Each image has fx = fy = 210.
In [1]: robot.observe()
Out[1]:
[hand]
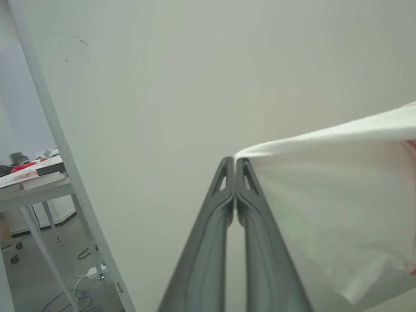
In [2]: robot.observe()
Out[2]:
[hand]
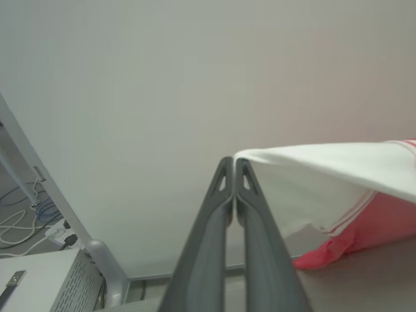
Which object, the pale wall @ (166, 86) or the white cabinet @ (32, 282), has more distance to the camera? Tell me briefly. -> The white cabinet is more distant.
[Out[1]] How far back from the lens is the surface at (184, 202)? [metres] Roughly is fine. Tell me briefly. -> It's about 0.49 meters away.
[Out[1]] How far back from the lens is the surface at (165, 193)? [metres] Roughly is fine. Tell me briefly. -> About 0.48 meters.
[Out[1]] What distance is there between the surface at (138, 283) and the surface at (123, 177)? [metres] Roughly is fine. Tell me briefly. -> approx 0.28 meters
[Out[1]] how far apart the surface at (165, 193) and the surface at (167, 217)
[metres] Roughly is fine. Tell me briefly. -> Roughly 0.06 meters in a straight line.
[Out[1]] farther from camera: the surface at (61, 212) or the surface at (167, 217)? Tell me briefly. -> The surface at (61, 212) is further.
